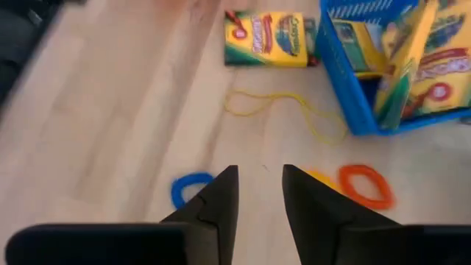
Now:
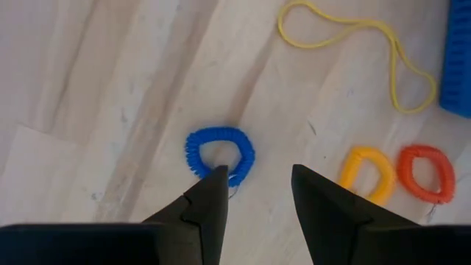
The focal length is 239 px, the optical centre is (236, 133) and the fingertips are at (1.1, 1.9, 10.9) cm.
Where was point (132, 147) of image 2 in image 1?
[132, 198]
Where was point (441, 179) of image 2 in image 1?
[381, 189]
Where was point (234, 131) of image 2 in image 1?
[205, 175]
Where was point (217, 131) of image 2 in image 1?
[192, 175]
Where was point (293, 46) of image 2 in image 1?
[236, 115]
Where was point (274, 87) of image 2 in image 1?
[230, 141]
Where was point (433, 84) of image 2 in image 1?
[341, 121]
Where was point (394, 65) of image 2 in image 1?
[308, 115]
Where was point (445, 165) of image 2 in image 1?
[379, 178]
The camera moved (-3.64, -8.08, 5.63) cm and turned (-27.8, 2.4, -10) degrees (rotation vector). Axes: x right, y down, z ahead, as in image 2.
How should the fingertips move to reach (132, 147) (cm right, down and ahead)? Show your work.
In image 1: (132, 198)
Lens distortion: small
Corrected for the turn = (132, 198) rotated by (27.8, -2.4, 10) degrees = (119, 60)
Disparity in y = 60 - 147 = -87 px
Pixels from centre = 60 - 133 = -73 px
Depth = (focal length × move down - pixels from centre × move ahead) / disparity = (239 × (-8.08) - (-73) × 5.63) / (-87) = (-1931.12 - (-410.99)) / (-87) = -1520.13 / (-87) = 17.5 cm
Right of the camera = (x - centre x) × depth / focal length = (132 - 236) × 17.5 / 239 = -7.6 cm
Down from the camera = (y - centre y) × depth / focal length = (147 - 133) × 17.5 / 239 = 1.0 cm
From the fingertips = (right, down, depth) - fingertips = (-7.6, 1.0, 17.5) - (1.1, 1.9, 10.9) = (-8.7, -0.9, 6.6) cm
Would closing now pinch that exact spot? no
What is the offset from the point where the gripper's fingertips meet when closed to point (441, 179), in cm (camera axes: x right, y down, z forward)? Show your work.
In image 1: (381, 189)
Lens distortion: small
Corrected for the turn = (381, 189) rotated by (27.8, -2.4, 10) degrees = (364, 94)
Disparity in y = 94 - 179 = -85 px
Pixels from centre = 94 - 133 = -39 px
Depth = (focal length × move down - pixels from centre × move ahead) / disparity = (239 × (-8.08) - (-39) × 5.63) / (-85) = (-1931.12 - (-219.57)) / (-85) = -1711.55 / (-85) = 20.1 cm
Right of the camera ≈ 17.5 cm
Down from the camera ≈ 3.9 cm
From the fingertips = (right, down, depth) - fingertips = (17.5, 3.9, 20.1) - (1.1, 1.9, 10.9) = (16.4, 2.0, 9.2) cm
Would closing now pinch that exact spot? no
